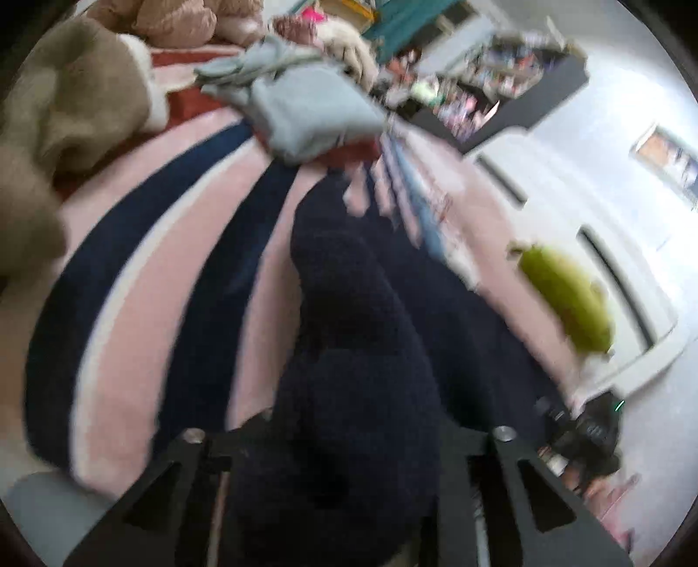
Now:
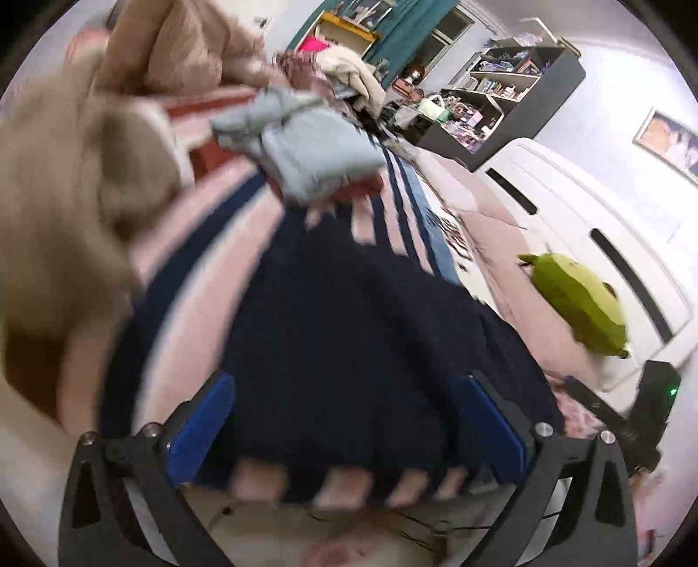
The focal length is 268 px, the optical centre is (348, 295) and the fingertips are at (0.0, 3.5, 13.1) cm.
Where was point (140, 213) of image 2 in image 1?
[91, 154]
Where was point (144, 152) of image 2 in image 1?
[110, 74]
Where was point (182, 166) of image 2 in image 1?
[155, 99]
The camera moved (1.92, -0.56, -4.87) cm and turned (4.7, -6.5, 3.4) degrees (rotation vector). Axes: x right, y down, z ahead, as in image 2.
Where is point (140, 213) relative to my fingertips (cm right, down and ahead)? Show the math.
In image 1: (91, 154)
Lens distortion: too large to triangulate
Estimated depth ~ 15.3 cm
Right of the camera ~ -16.0 cm
Down from the camera ~ -6.3 cm
From the fingertips = (right, down, depth) - fingertips = (-16.0, -6.3, 15.3) - (0.0, 3.5, 13.1) = (-16.0, -9.8, 2.2) cm
Between the fingers? no
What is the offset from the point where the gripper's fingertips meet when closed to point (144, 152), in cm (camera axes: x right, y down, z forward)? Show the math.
In image 1: (110, 74)
Lens distortion: too large to triangulate
Estimated depth ~ 14.5 cm
Right of the camera ~ -16.4 cm
Down from the camera ~ -11.5 cm
From the fingertips = (right, down, depth) - fingertips = (-16.4, -11.5, 14.5) - (0.0, 3.5, 13.1) = (-16.4, -15.0, 1.4) cm
Between the fingers? no
